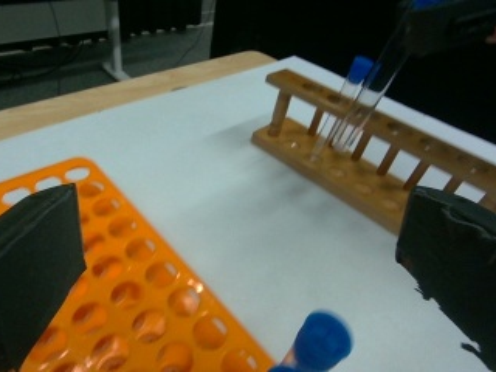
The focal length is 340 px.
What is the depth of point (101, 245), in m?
0.21
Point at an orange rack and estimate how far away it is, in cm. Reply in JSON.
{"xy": [143, 320], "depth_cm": 18.0}
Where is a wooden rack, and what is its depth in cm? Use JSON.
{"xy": [358, 182], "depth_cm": 34.4}
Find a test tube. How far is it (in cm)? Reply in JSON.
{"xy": [320, 347], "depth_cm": 10.6}
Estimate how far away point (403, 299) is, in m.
0.26
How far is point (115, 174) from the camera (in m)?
0.34
